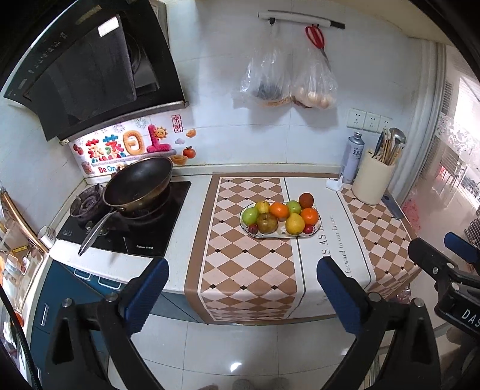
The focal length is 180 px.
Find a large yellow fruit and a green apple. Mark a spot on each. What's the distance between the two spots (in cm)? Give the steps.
Large yellow fruit: at (295, 224), depth ~ 54.1 cm
Green apple: at (250, 214), depth ~ 58.4 cm
Gap in the image plane ~ 13.8 cm
Depth gap = 58.4 - 54.1 = 4.3 cm
Distance = sqrt(gap in the image plane**2 + depth gap**2) = sqrt(13.8**2 + 4.3**2) = 14.5 cm
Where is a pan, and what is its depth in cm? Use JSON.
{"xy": [139, 184], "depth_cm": 71.1}
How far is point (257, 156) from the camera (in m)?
0.82
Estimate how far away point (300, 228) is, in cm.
54.3
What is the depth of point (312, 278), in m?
0.47
